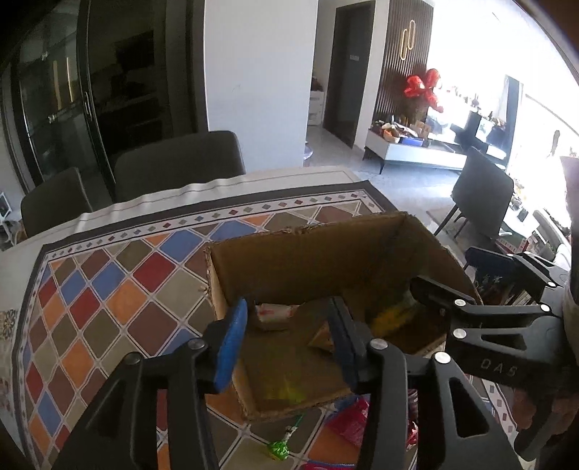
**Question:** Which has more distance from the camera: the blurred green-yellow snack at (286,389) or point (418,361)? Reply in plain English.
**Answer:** The blurred green-yellow snack at (286,389) is deeper.

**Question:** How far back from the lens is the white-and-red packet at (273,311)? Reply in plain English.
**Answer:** Looks like 253 millimetres.

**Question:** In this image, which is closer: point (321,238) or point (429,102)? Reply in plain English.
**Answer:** point (321,238)

